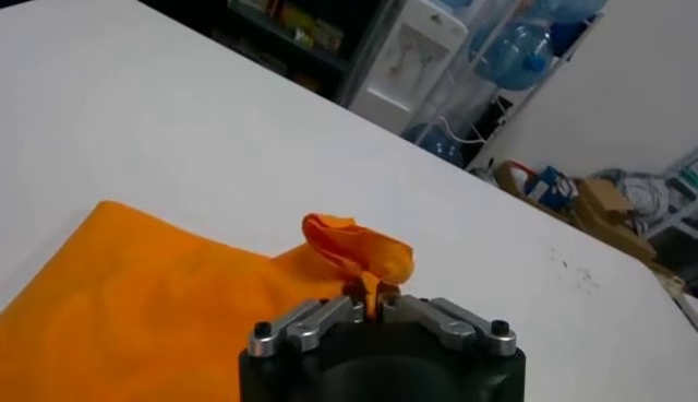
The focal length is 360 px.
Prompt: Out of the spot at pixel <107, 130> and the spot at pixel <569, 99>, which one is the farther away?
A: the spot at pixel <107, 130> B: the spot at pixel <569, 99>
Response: B: the spot at pixel <569, 99>

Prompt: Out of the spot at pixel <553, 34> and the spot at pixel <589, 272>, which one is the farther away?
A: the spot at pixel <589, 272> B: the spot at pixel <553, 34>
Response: B: the spot at pixel <553, 34>

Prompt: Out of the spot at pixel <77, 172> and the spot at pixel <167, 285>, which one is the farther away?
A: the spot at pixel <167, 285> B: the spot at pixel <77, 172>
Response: B: the spot at pixel <77, 172>

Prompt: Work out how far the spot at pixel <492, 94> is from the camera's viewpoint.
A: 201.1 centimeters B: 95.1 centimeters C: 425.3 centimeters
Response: A: 201.1 centimeters

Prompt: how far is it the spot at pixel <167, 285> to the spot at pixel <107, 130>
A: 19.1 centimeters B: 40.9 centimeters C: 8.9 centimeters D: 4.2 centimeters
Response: A: 19.1 centimeters

